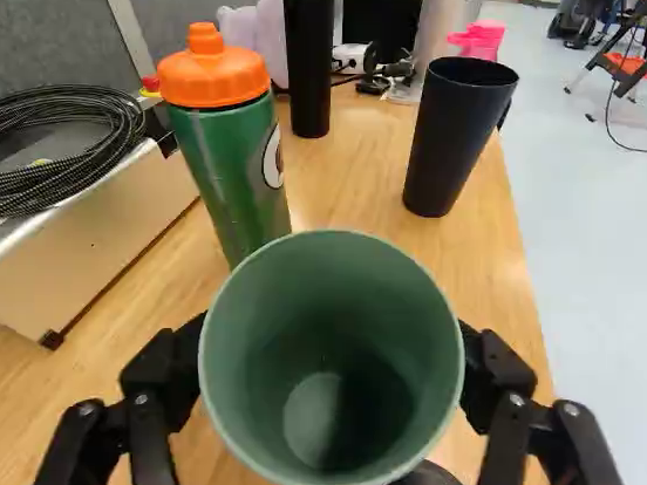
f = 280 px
Question: Is the green cup at (327, 295) or the dark tumbler at (456, 132) the nearer one?
Answer: The green cup

Question: I want to know how far the black flask at (307, 55) is from the camera. Give it in inches.
Answer: 16.6 in

Question: From this vantage point, how far off is the spot at pixel (294, 391)? Give it in inches.
Answer: 8.2 in

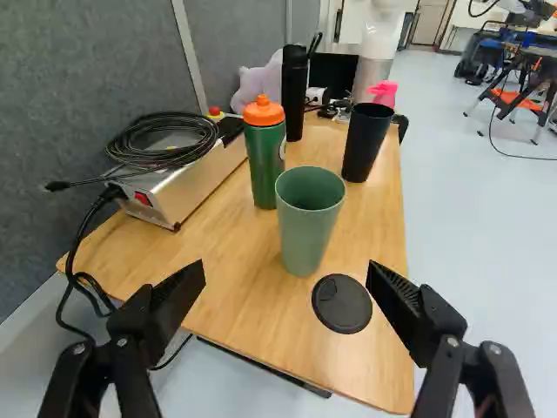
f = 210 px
Question: Is the dark green bottle at (266, 167) or the light-brown table at (248, 300) the nearer one?
Answer: The light-brown table

Question: I want to know how far the spot at pixel (161, 339) is from the camera. Give it in inches.
Answer: 4.7 in

Question: From this vantage point, how far off is the black lid at (340, 304)? Give it in inches.
Answer: 12.5 in

